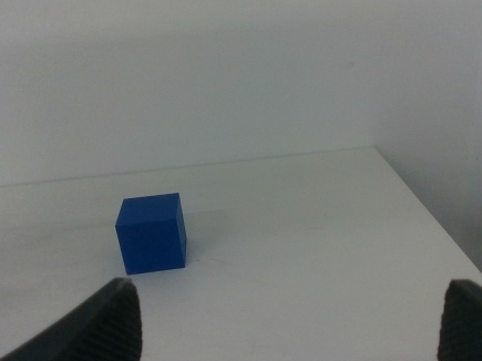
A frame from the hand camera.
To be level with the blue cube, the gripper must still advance 28.8 centimeters.
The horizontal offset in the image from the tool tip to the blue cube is 10.4 centimeters to the left.
